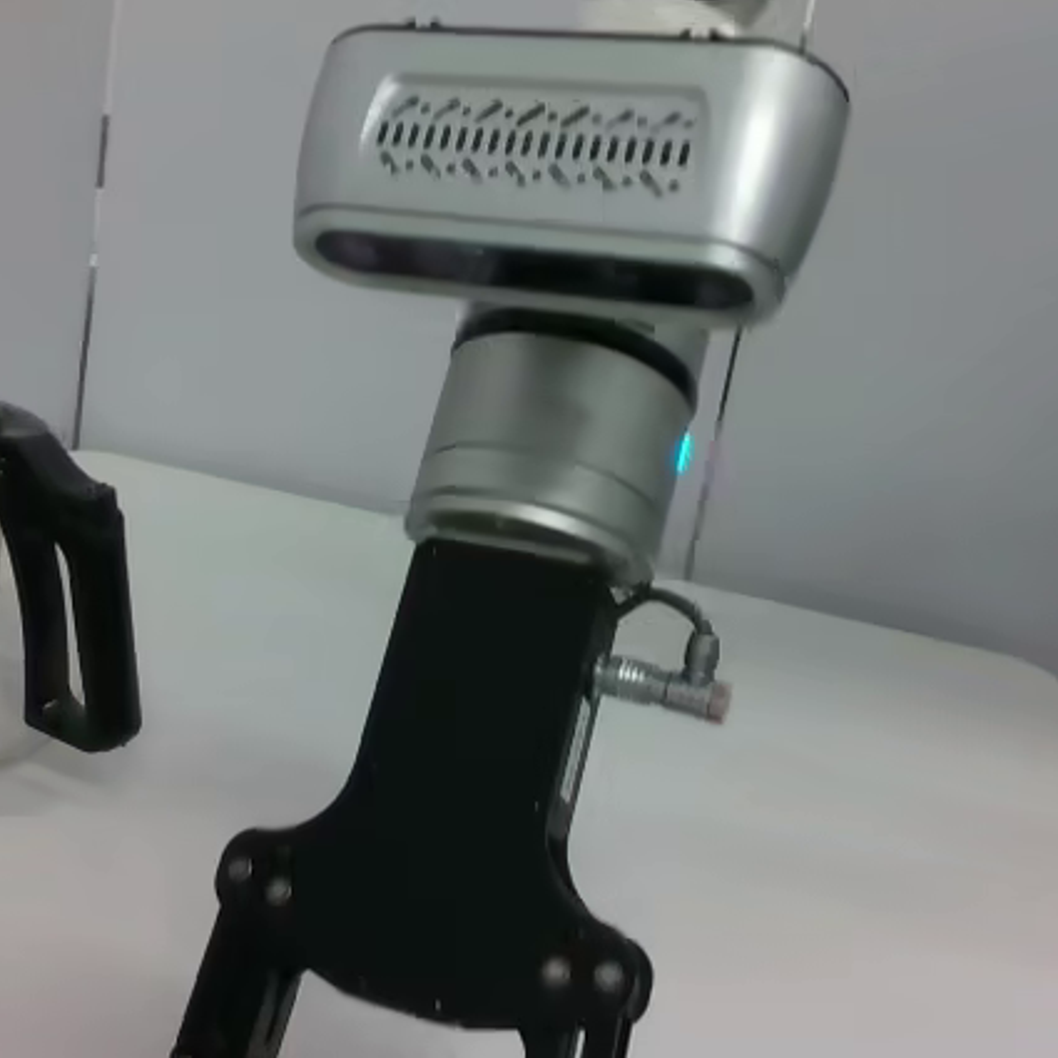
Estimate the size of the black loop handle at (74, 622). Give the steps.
Real size: about 11.3 cm
Edge pixels: (44, 426), (94, 751)
Apparent size = sqrt((94 - 44)^2 + (751 - 426)^2) = 329 px
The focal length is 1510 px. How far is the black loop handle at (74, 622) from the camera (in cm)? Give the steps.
Distance from the camera = focal length * real size / apparent size = 1510 * 11.3 / 329 = 51.9 cm
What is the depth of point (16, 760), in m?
0.545
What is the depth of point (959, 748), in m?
0.696
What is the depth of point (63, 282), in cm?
90.5
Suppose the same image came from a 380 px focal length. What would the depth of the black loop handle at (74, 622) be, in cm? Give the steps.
Distance from the camera = focal length * real size / apparent size = 380 * 11.3 / 329 = 13.1 cm
